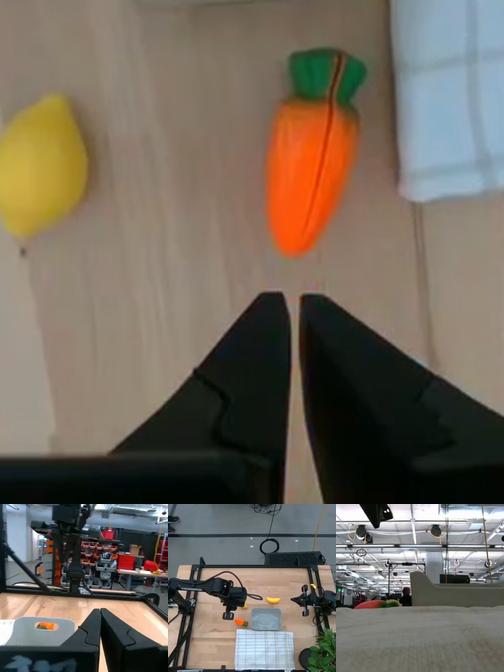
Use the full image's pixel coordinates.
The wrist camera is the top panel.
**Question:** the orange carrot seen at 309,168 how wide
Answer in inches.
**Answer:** It's about 1.5 inches across.

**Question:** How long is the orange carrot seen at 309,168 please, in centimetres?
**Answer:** Roughly 8.9 centimetres at its longest.

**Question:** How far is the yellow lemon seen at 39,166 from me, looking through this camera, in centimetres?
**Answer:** Roughly 26.2 centimetres from the viewpoint.

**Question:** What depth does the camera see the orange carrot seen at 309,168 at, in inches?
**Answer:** The camera is 10.7 inches from the orange carrot seen at 309,168.

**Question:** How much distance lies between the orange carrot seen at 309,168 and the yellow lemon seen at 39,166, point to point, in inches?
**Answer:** Roughly 4.4 inches.

